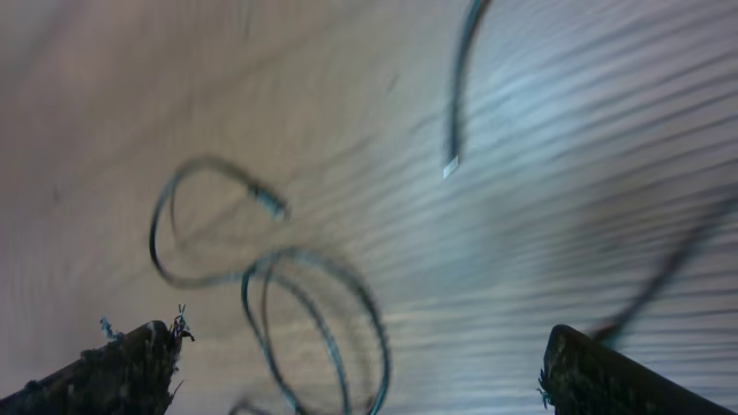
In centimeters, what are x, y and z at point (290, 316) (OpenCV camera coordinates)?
(-6.4, 9.4, 31.6)

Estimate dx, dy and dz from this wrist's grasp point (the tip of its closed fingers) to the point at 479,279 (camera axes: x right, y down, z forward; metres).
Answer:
(0.073, 0.013, 0.145)

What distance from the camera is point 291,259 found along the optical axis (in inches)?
12.05

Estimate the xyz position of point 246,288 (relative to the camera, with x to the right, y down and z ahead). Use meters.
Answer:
(-0.107, 0.075, 0.334)

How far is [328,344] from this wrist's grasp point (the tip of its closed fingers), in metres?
0.223

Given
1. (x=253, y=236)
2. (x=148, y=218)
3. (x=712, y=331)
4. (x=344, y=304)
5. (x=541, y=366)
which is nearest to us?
(x=712, y=331)

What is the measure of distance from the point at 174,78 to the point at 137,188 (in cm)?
12.4

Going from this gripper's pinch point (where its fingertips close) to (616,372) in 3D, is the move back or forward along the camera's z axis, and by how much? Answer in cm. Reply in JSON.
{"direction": "back", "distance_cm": 2.5}

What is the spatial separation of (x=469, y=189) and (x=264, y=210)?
16.8 centimetres

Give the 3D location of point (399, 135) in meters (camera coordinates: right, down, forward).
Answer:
(0.023, -0.046, 0.249)

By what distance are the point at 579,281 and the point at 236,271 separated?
0.881ft

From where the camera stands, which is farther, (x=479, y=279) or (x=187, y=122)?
(x=187, y=122)

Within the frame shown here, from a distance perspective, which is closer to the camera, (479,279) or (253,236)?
(479,279)

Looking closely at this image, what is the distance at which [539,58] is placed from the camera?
0.678ft

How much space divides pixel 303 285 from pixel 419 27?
20.8cm

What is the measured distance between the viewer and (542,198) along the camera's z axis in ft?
0.709

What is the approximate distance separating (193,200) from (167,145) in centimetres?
5.8

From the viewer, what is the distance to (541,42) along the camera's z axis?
0.205 meters

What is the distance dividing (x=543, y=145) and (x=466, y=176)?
0.047 metres

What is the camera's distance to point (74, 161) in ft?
1.410

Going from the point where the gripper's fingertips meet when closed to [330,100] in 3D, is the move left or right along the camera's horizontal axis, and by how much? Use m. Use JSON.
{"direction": "left", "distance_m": 0.025}

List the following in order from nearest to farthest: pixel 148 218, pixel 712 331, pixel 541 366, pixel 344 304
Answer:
1. pixel 712 331
2. pixel 541 366
3. pixel 344 304
4. pixel 148 218

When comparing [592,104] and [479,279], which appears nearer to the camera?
[592,104]

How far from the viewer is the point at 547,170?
0.698ft

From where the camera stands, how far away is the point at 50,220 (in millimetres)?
473

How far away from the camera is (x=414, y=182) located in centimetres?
25.0

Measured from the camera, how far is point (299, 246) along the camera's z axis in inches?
11.82
